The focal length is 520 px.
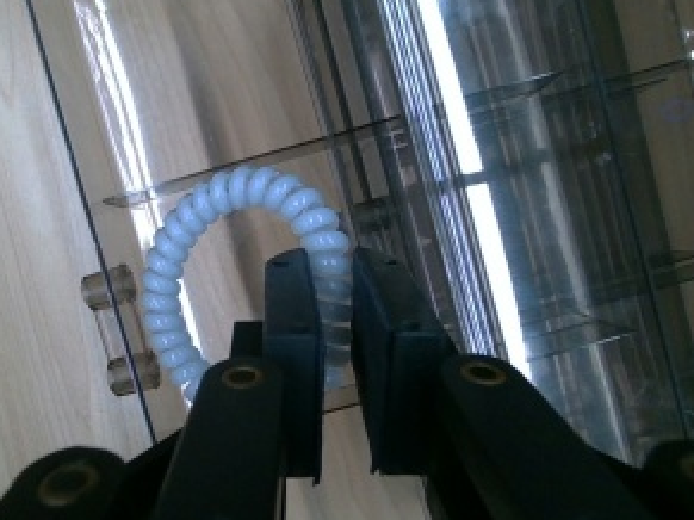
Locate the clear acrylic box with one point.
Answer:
[544, 208]

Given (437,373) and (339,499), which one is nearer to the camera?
(437,373)

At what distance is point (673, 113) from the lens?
0.781 ft

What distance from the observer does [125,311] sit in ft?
0.444

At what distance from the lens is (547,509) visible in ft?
0.167

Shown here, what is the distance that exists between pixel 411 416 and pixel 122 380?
0.307 ft

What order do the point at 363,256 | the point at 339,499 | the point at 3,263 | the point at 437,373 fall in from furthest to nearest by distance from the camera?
the point at 339,499 > the point at 3,263 > the point at 363,256 > the point at 437,373

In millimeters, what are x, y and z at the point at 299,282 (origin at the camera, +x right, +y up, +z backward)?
(-9, -4, -91)

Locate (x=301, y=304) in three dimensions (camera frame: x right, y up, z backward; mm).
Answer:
(-8, -7, -84)

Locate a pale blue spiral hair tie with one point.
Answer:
(222, 239)

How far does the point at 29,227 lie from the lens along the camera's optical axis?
208 mm

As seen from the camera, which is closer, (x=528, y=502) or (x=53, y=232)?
(x=528, y=502)

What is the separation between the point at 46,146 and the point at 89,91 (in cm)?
3.0

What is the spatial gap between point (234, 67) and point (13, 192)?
10.9 centimetres

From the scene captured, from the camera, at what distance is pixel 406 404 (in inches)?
3.11

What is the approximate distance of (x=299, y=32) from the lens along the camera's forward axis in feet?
0.722

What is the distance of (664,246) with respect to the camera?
23.9 cm

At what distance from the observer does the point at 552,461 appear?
58mm
